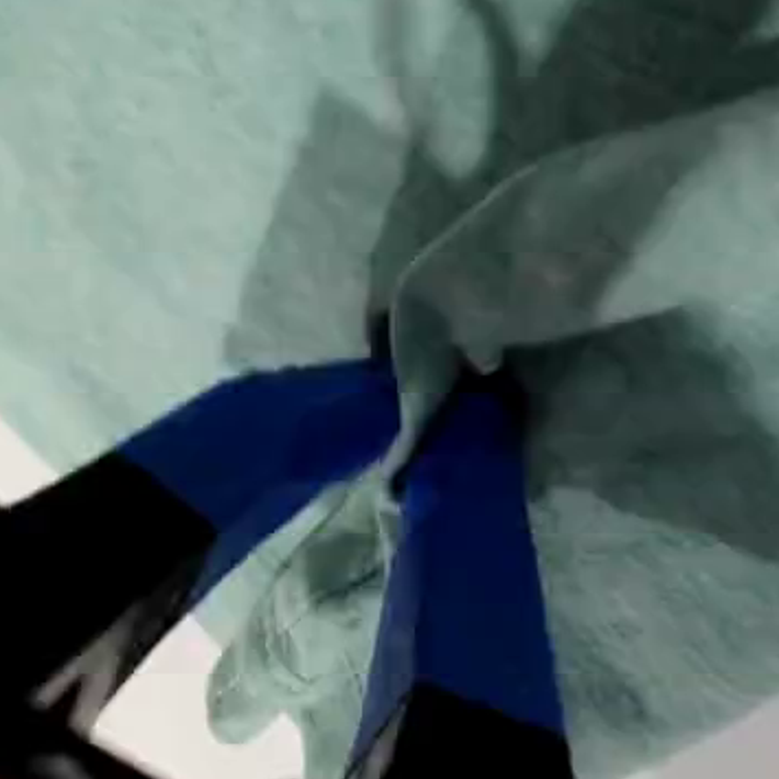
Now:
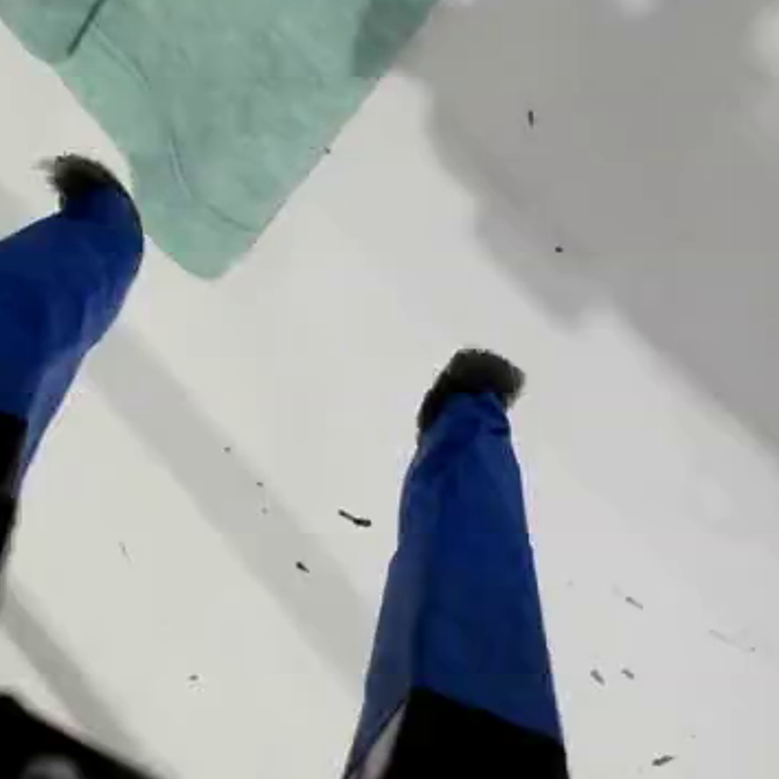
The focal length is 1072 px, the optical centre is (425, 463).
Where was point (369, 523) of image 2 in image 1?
out of view
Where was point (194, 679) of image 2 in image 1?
out of view
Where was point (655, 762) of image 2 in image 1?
out of view
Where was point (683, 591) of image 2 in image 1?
out of view
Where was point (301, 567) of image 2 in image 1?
out of view
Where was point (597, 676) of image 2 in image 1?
out of view
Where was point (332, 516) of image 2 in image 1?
out of view
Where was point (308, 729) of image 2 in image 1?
out of view
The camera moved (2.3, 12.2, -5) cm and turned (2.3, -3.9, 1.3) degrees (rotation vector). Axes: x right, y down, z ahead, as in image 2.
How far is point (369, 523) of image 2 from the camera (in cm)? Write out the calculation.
Match in image 1: out of view, so can't triangulate
Depth ≈ 28.8 cm
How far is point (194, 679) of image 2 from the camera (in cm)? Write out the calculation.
Match in image 1: out of view, so can't triangulate
Depth ≈ 37.7 cm
